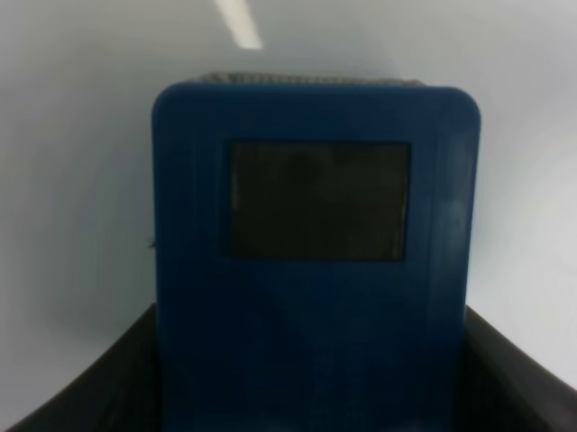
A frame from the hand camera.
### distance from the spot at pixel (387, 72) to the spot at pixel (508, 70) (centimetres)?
2.9

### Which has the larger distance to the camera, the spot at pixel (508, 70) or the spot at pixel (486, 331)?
spot at pixel (508, 70)

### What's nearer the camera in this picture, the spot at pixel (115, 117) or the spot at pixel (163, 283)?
spot at pixel (163, 283)

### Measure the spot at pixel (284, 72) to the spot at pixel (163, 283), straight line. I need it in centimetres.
6.0

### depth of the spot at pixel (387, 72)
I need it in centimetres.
12.8

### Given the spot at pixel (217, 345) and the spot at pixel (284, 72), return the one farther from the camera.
spot at pixel (284, 72)

